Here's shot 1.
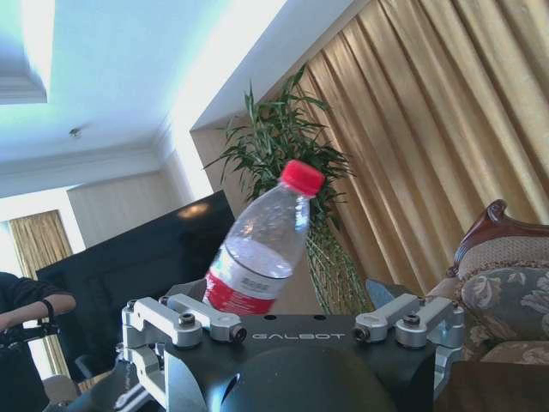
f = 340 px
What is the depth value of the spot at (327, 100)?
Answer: About 269 cm.
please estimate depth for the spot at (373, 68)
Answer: About 234 cm.
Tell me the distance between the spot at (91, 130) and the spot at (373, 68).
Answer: About 226 cm.
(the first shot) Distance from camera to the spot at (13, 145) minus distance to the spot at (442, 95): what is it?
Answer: About 43 cm.
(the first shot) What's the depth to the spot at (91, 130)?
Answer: About 276 cm.
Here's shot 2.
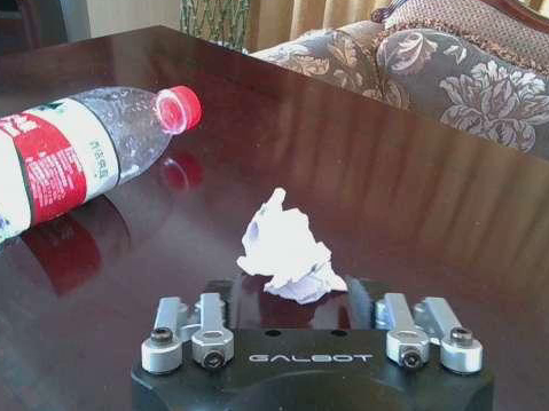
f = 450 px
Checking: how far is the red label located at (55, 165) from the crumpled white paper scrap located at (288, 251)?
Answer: About 13 cm.
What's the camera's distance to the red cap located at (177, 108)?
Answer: About 32 cm.
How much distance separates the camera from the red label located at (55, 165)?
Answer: About 24 cm.
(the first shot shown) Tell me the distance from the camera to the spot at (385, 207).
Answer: About 252 cm.
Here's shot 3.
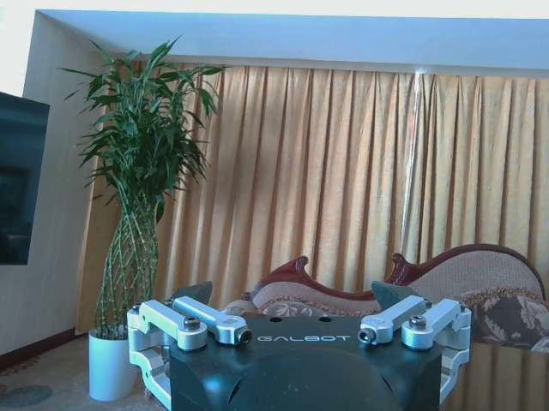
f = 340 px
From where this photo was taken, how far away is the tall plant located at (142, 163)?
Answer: About 197 cm.
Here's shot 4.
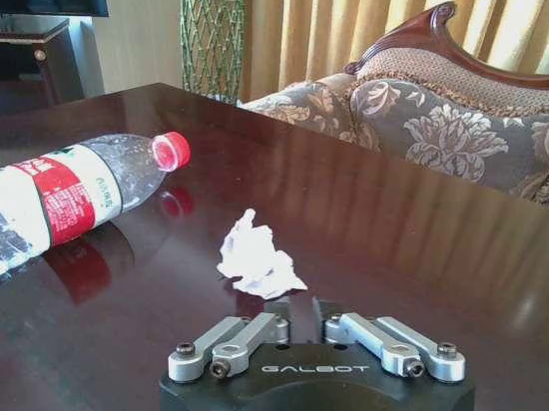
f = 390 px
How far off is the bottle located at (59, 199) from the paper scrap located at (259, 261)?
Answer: About 14 cm.
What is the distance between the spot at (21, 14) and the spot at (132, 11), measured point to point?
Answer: About 63 cm.
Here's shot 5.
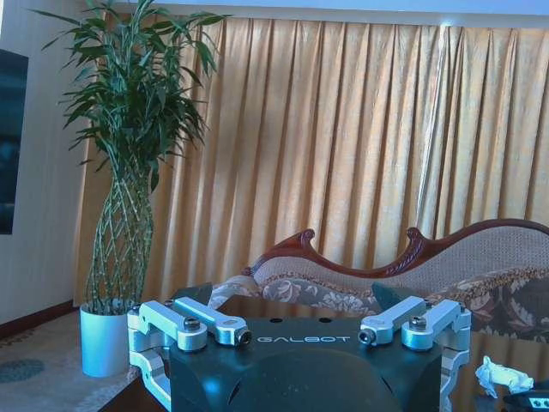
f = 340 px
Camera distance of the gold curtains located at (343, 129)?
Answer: About 238 cm.
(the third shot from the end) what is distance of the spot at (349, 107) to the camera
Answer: About 263 cm.
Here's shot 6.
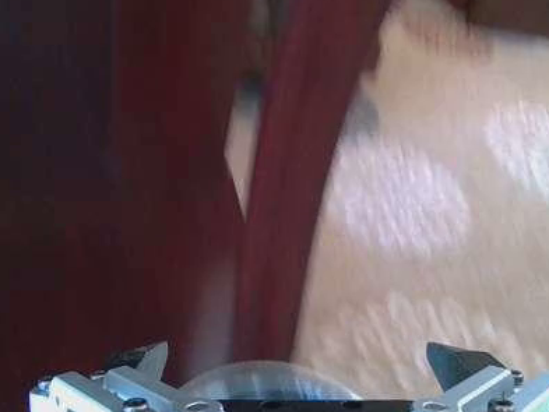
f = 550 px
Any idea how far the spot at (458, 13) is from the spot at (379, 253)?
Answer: About 121 cm.
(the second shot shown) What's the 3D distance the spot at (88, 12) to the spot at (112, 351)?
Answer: About 250 cm.
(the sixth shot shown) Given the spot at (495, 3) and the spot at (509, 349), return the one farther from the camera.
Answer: The spot at (495, 3).
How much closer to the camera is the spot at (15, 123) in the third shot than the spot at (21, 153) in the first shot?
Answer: 77 cm.
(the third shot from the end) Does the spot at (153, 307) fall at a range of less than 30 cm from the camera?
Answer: Yes.
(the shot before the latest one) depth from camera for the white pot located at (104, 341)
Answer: About 178 cm.
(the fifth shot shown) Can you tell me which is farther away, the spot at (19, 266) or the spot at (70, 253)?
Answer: The spot at (70, 253).
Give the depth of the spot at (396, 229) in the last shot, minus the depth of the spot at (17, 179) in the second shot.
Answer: 74 cm.
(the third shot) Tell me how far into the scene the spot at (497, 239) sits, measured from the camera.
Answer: About 245 cm.
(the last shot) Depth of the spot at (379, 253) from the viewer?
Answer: About 91 cm.
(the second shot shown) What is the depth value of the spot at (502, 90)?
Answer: About 119 cm.
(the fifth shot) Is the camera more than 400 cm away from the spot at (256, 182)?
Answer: No.
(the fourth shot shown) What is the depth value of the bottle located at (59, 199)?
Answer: About 26 cm.
